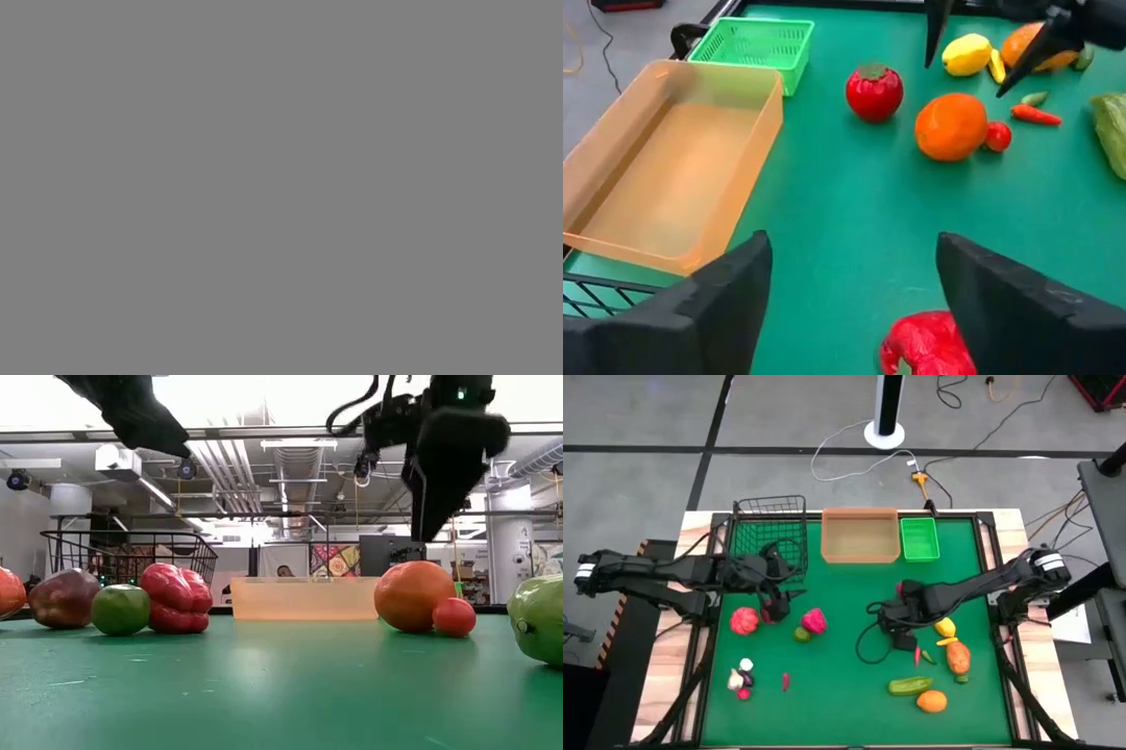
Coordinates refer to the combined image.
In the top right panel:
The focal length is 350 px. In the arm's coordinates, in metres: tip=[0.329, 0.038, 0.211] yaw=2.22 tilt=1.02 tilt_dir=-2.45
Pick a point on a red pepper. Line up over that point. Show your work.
Red pepper: at (928, 343)
Where the gripper would land: (857, 373)
Gap right in the picture: about 0.050 m
Gap up in the picture: about 0.008 m
Picture right, in the arm's axes = (cos(yaw), sin(yaw)) = (cos(2.22), sin(2.22)) = (-0.605, 0.797)
Picture up, in the arm's axes = (-sin(yaw), cos(yaw)) = (-0.797, -0.605)
Move = gap right * picture right + gap up * picture up = 0.050 * (-0.605, 0.797) + 0.008 * (-0.797, -0.605) = (-0.037, 0.035) m
Goal = tip + move = (0.329, 0.038) + (-0.037, 0.035) = (0.292, 0.073) m
Distance to move = sqrt((-0.037)^2 + 0.035^2) = 0.051 m
Already lined up (within 0.02 m)? 0.051 >= 0.02, so no
